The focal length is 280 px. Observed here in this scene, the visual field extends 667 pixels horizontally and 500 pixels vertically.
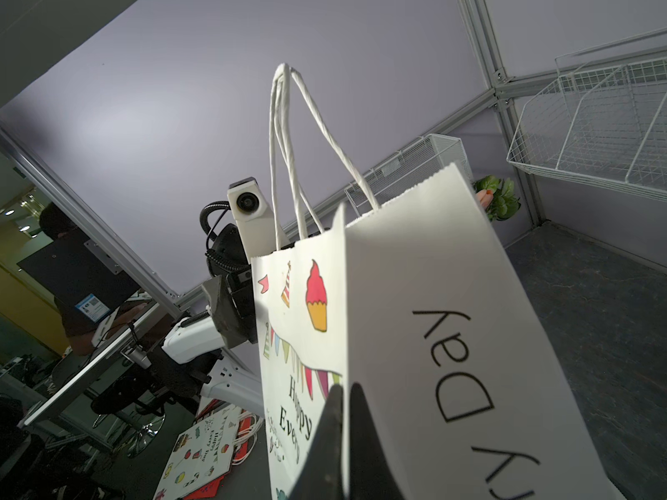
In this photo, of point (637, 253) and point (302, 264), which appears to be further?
point (637, 253)

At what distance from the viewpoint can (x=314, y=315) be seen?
13.0 cm

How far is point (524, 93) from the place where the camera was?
0.610 m

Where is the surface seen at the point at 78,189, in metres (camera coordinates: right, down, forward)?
(-0.606, -0.135, 0.685)

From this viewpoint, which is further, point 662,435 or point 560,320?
point 560,320

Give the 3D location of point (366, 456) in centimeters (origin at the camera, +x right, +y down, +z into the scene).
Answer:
(0.8, 4.4, 6.6)

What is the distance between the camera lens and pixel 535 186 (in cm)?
77.4

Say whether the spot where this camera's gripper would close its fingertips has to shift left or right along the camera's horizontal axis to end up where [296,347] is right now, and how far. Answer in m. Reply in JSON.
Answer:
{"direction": "left", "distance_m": 0.024}

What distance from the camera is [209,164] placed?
0.693 meters

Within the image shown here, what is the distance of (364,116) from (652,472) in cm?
75.1

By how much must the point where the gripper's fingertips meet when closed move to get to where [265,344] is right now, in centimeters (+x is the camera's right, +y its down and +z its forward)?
(-6.0, 2.5, 14.2)

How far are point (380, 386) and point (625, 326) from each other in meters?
0.660

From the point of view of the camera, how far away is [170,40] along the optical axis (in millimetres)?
593

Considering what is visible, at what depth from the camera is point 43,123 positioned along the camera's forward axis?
24.70 inches

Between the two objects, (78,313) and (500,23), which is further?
(78,313)

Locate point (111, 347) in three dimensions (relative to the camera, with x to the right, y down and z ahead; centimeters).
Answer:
(-61.5, 25.1, 80.5)

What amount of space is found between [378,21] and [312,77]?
18.5 centimetres

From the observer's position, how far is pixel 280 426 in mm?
185

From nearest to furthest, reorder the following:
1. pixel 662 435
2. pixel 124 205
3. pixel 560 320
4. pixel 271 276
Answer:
pixel 271 276
pixel 662 435
pixel 560 320
pixel 124 205

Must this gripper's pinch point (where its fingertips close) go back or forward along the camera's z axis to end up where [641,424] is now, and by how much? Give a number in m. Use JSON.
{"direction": "forward", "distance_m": 0.304}

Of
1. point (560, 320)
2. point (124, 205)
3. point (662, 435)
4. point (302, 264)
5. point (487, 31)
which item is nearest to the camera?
point (302, 264)

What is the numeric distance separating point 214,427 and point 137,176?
0.735 metres

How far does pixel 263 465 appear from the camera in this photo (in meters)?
0.722

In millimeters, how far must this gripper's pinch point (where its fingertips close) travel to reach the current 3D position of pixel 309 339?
42

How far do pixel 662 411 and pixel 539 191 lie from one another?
0.545 meters

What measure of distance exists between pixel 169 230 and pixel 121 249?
0.405 ft

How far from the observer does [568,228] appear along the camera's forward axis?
2.393 feet
